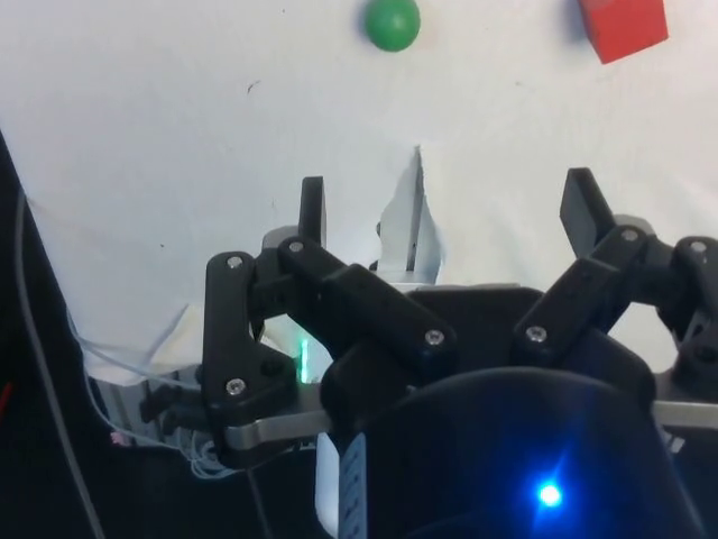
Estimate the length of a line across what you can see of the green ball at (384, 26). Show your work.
Physical size: about 4.5 cm
Edges: (361, 26), (420, 26)
Size in pixels = 420 - 361 = 59 px
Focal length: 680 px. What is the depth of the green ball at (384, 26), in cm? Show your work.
Distance from the camera = focal length * physical size / size in pixels = 680 * 4.5 / 59 = 51.9 cm
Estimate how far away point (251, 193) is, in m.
0.67
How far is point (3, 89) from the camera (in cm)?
58.8
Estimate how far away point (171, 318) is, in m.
0.79
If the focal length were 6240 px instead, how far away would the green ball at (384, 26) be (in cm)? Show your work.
Distance from the camera = focal length * physical size / size in pixels = 6240 * 4.5 / 59 = 475.9 cm
